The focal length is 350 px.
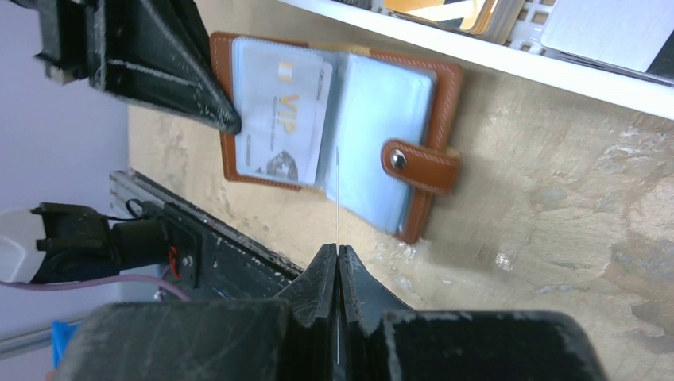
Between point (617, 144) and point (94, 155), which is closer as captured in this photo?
point (617, 144)

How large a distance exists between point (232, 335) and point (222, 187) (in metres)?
0.372

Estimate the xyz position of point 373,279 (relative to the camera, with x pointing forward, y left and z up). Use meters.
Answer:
(0.101, -0.009, -0.025)

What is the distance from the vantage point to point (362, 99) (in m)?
0.198

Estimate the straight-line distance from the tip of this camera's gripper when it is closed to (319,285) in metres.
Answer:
0.054

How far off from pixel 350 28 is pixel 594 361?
24.5 centimetres

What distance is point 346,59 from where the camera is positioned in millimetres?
201

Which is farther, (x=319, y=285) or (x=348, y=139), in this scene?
(x=348, y=139)

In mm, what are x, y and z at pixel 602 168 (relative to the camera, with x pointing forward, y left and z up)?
(147, -112, 12)

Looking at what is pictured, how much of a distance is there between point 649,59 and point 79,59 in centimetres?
26.5

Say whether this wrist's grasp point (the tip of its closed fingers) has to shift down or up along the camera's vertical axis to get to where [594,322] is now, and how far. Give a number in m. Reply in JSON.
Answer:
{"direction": "down", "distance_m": 0.031}

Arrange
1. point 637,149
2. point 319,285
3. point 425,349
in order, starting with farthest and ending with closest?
point 637,149, point 319,285, point 425,349

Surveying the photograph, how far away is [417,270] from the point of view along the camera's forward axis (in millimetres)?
216

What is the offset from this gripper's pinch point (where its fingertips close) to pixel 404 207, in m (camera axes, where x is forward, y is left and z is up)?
(0.049, -0.037, 0.019)

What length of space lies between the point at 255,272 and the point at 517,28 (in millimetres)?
293

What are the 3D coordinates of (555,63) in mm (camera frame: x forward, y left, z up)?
(124, -77, 48)

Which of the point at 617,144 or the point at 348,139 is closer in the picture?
the point at 617,144

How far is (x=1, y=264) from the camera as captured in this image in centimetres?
33.3

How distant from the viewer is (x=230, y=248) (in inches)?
14.69

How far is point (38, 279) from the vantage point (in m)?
0.357

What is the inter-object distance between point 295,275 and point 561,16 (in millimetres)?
254

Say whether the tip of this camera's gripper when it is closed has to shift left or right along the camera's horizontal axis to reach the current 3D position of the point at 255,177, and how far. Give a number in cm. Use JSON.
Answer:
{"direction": "left", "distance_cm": 6.1}

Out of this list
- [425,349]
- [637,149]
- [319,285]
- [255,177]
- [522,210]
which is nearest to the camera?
[425,349]

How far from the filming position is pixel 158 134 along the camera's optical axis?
1.658ft

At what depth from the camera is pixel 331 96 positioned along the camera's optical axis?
0.211 meters

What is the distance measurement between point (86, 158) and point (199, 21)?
1.887 feet

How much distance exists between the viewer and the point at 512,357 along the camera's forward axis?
0.030 m
